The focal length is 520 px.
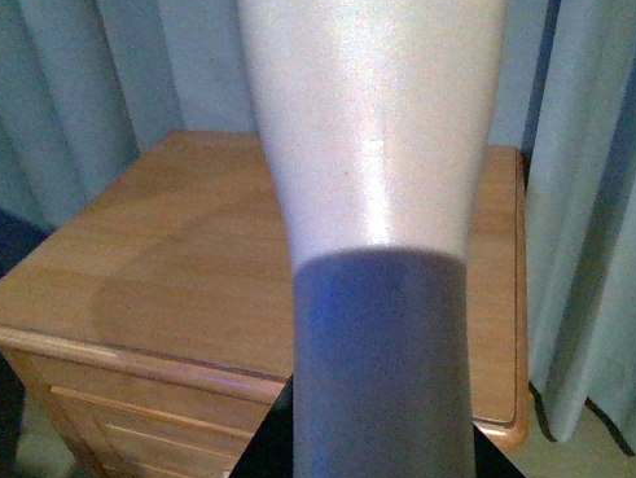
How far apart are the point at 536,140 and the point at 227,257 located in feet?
1.233

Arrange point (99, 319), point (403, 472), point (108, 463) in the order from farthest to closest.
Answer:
point (108, 463), point (99, 319), point (403, 472)

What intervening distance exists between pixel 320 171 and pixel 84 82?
75.0 cm

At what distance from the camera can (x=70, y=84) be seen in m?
0.713

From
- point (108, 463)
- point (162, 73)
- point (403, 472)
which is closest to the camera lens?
point (403, 472)

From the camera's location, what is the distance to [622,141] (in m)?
0.592

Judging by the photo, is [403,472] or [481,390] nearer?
[403,472]

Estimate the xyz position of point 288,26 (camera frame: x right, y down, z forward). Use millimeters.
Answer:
(-4, -29, 73)

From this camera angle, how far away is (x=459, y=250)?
7.2 cm

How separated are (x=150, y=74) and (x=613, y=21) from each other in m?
0.566

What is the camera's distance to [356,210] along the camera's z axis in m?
0.068

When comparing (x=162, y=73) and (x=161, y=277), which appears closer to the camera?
(x=161, y=277)

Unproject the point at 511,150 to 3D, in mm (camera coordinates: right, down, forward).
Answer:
(234, -106, 632)

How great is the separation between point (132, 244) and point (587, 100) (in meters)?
0.507

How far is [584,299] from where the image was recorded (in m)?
0.685

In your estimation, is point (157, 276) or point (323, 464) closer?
point (323, 464)

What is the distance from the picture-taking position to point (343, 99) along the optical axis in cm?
7.0

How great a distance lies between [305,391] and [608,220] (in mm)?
662

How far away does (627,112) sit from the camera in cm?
58.0

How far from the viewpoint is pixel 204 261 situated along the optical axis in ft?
1.659

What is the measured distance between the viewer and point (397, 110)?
0.069 metres

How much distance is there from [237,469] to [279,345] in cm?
34.3

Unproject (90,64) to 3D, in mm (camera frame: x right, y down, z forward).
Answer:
(-312, -239, 708)
